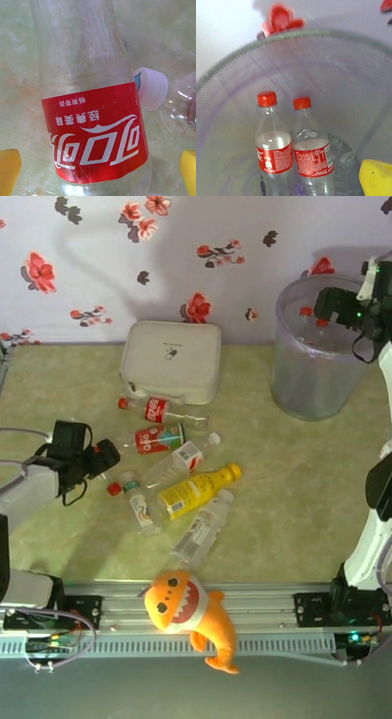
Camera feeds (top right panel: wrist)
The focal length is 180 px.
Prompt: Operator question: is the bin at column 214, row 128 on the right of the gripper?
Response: no

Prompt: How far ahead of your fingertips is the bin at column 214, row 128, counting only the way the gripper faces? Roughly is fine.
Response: 13 cm

